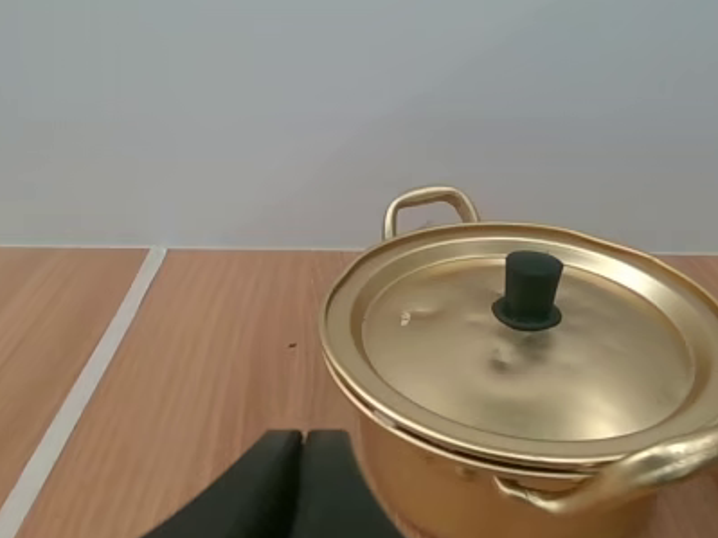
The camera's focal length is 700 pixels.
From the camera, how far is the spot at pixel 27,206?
48.6 cm
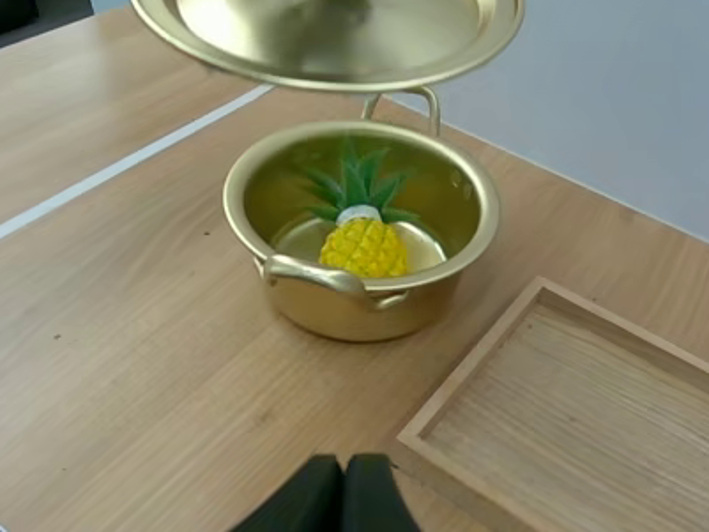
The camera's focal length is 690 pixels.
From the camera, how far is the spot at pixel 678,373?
39.5 cm
